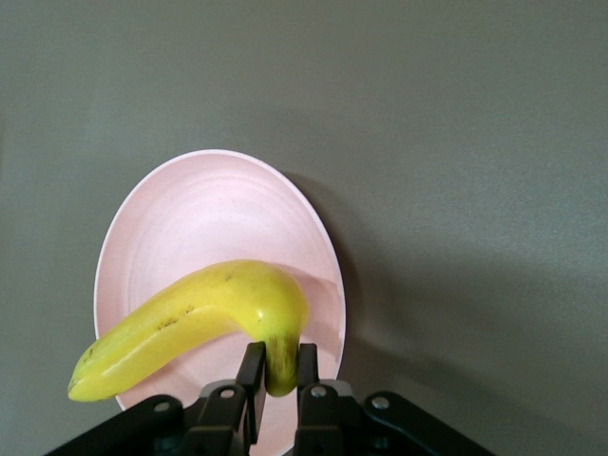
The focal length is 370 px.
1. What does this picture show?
It shows a black gripper at the stem end of a yellow banana that is lying over a pink plate on a grey surface.
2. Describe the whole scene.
A yellow banana, possibly a toy, lies across a pink plate on a plain grey surface. The black jaws of a gripper reach in from the bottom edge, on either side of the banana's stem end. Soft shadows fall to the right of the plate.
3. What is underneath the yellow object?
A round pink plate is underneath it.
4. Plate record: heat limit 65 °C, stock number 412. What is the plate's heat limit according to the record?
65 °C
5. Estimate the distance that separates the plate at column 190, row 214 and the banana at column 194, row 322. Report lengths in cm. No need to be exact. Reply in plain English.
The distance of the plate at column 190, row 214 from the banana at column 194, row 322 is about 10 cm.
6. I need to know: is the plate at column 190, row 214 over 40 cm from the camera?
No.
